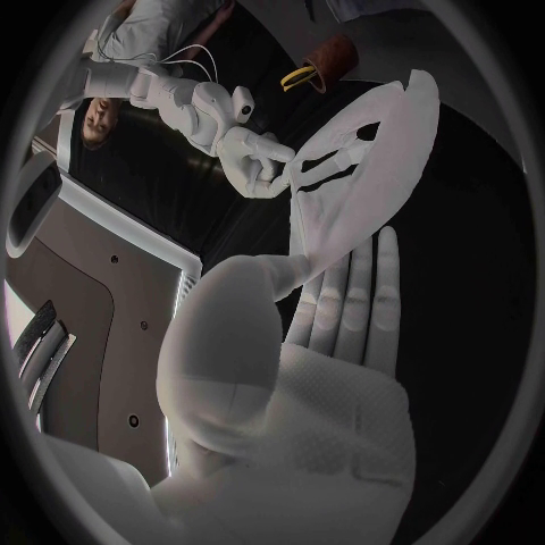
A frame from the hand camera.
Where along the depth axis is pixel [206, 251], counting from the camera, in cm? about 152.1 centimetres
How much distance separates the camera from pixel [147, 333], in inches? about 38.0 inches
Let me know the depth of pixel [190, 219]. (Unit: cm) about 126.7 centimetres
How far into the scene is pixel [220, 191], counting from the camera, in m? about 1.152 metres
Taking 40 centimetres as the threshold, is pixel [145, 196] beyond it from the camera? yes
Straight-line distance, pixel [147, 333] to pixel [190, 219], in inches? about 34.3 inches
